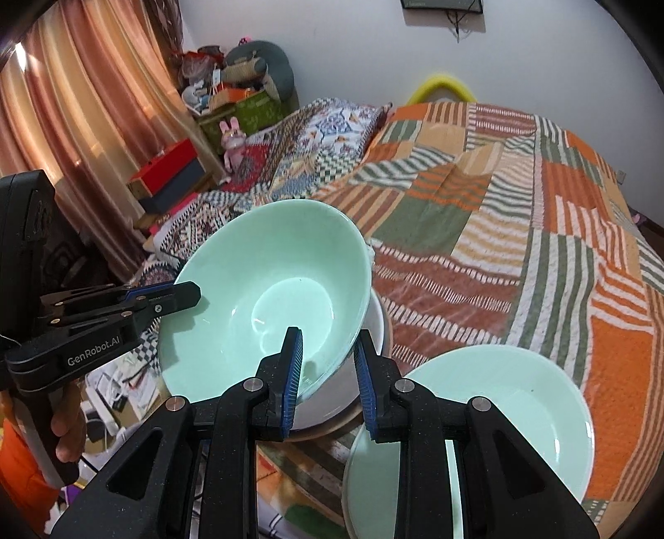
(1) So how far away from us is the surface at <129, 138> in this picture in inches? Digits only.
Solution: 38.8
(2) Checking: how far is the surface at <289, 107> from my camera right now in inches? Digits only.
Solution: 54.2
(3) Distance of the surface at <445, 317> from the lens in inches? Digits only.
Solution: 8.4
